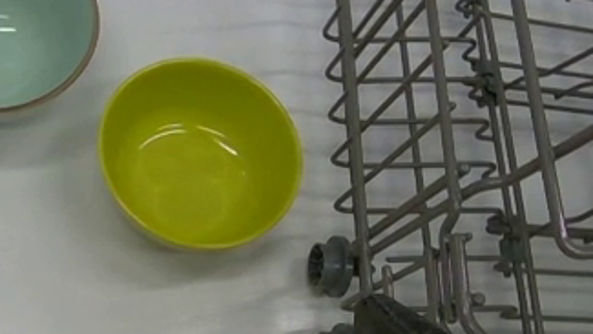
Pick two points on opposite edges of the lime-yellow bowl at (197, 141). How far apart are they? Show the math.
Physical span ≈ 10.8 cm
Edges: (199, 59), (199, 249)
Apparent span = 249 − 59 = 190 px
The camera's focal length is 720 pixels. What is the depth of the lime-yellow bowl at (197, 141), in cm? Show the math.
Distance from the camera = focal length × physical span / apparent span = 720 × 10.8 / 190 = 40.9 cm
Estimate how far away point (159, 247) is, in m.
0.415
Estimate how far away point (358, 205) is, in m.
0.405
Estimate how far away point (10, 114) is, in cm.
35.8
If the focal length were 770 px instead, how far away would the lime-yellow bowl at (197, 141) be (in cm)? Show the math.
Distance from the camera = focal length × physical span / apparent span = 770 × 10.8 / 190 = 43.8 cm
